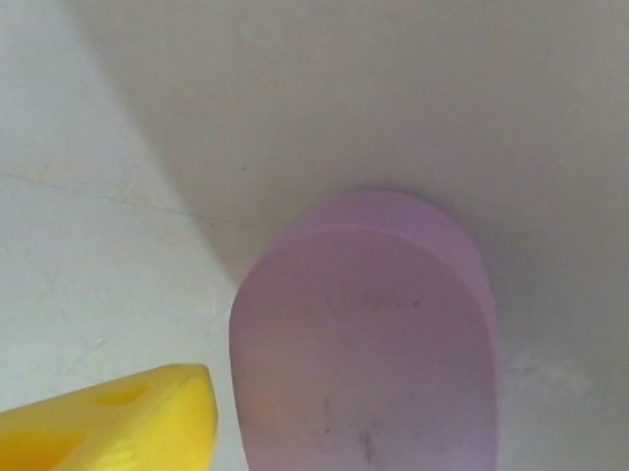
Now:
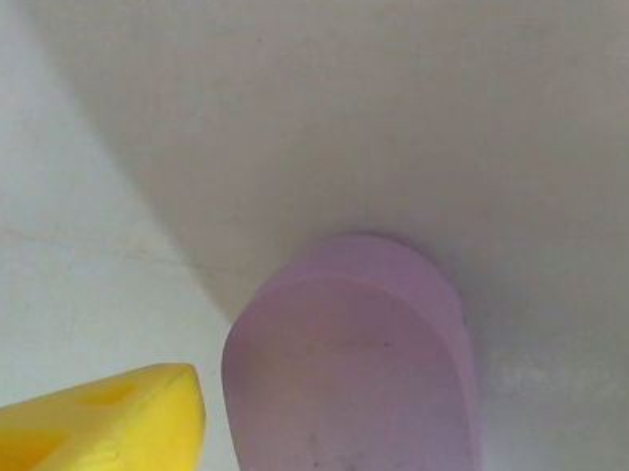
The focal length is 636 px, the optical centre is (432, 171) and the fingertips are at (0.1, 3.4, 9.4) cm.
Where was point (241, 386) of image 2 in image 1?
[249, 344]
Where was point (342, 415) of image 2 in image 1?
[364, 378]
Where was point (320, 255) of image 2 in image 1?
[344, 206]
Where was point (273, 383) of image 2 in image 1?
[291, 339]
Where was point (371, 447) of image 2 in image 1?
[389, 415]
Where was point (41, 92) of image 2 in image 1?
[39, 15]
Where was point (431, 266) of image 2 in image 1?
[458, 227]
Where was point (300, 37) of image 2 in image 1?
out of view
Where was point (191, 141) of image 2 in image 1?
[203, 79]
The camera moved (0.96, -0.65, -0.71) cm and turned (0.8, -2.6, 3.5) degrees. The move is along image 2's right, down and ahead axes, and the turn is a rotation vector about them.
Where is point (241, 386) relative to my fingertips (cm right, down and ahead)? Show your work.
Same point in image 1: (249, 344)
Lens distortion: small
Without the rotation = (249, 344) rotated by (-0.8, 2.6, -3.5) degrees = (290, 361)
Disparity in x = 290 - 241 = 49 px
Pixels from centre = 290 - 432 = -142 px
Depth = (focal length · move right - pixels from centre · move ahead) / disparity = (636 · 0.96 - (-142) · (-0.71)) / 49 = (610.56 - 100.82) / 49 = 509.74 / 49 = 10.4 cm
Right of the camera = (x - centre x) · depth / focal length = (241 - 432) · 10.4 / 636 = -3.1 cm
Down from the camera = (y - centre y) · depth / focal length = (386 - 171) · 10.4 / 636 = 3.5 cm
Offset = (right, down, depth) - fingertips = (-3.1, 3.5, 10.4) - (0.1, 3.4, 9.4) = (-3.2, 0.1, 1.0) cm
Would closing now pinch that exact spot? maybe
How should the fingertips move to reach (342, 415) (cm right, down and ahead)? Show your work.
Same point in image 1: (364, 378)
Lens distortion: small
Without the rotation = (364, 378) rotated by (-0.8, 2.6, -3.5) degrees = (406, 390)
Disparity in x = 406 - 342 = 64 px
Pixels from centre = 406 - 432 = -26 px
Depth = (focal length · move right - pixels from centre · move ahead) / disparity = (636 · 0.96 - (-26) · (-0.71)) / 64 = (610.56 - 18.46) / 64 = 592.1 / 64 = 9.3 cm
Right of the camera = (x - centre x) · depth / focal length = (342 - 432) · 9.3 / 636 = -1.3 cm
Down from the camera = (y - centre y) · depth / focal length = (415 - 171) · 9.3 / 636 = 3.6 cm
Offset = (right, down, depth) - fingertips = (-1.3, 3.6, 9.3) - (0.1, 3.4, 9.4) = (-1.4, 0.2, -0.1) cm
Would closing now pinch that exact spot? yes
